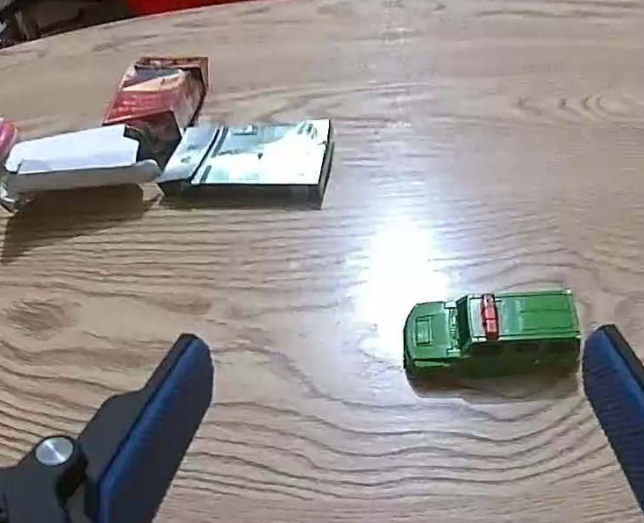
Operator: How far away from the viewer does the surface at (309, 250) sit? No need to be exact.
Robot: 28 centimetres
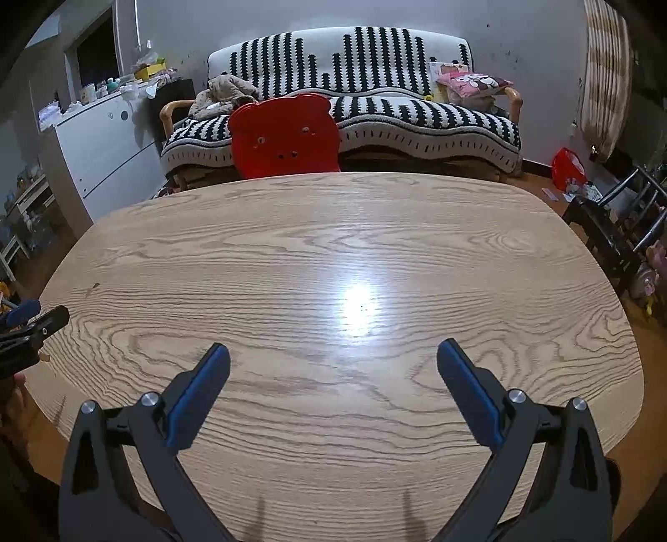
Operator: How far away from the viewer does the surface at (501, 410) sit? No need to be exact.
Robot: 6 centimetres
